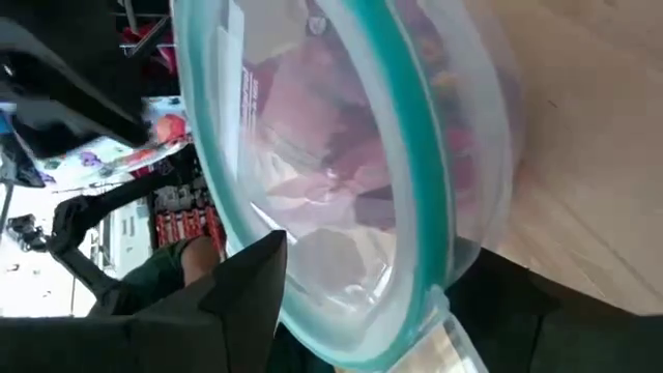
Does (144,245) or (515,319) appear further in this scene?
(144,245)

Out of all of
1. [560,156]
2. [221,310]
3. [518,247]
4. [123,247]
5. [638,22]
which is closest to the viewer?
[221,310]

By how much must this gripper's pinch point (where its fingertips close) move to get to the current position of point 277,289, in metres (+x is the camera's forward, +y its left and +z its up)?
(-0.017, 0.025, -0.009)

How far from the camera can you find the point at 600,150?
10.8cm

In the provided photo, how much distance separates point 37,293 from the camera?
10.963 feet

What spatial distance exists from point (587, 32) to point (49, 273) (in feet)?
14.917

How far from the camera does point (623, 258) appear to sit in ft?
0.355

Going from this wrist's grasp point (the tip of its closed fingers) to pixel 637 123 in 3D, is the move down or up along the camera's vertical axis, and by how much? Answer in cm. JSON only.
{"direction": "up", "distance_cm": 3.7}

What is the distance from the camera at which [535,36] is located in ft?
0.394

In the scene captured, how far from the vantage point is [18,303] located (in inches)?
127.86

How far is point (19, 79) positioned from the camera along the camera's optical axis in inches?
6.30

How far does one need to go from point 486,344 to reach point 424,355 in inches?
6.29

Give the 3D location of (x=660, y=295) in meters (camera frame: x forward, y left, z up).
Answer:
(0.101, -0.100, -0.033)

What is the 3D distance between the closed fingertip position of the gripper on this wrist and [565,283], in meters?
0.083

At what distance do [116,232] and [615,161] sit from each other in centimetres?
464.1

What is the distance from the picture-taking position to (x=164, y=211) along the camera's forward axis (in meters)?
4.104

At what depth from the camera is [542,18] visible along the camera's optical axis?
117mm

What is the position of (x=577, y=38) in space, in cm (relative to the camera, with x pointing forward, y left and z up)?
(10.8, -8.0, 4.8)

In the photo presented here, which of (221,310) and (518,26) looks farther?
(518,26)

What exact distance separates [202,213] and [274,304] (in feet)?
14.552

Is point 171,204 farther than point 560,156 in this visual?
Yes

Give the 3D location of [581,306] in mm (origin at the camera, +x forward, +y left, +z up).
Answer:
(60, -46, -22)

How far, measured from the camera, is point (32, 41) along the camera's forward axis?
6.06 inches

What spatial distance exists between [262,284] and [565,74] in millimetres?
119

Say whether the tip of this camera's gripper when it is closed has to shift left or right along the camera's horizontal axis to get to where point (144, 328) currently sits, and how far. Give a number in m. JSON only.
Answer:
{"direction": "left", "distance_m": 0.031}

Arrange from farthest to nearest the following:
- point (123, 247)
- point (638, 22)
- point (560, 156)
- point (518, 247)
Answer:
point (123, 247) → point (518, 247) → point (560, 156) → point (638, 22)
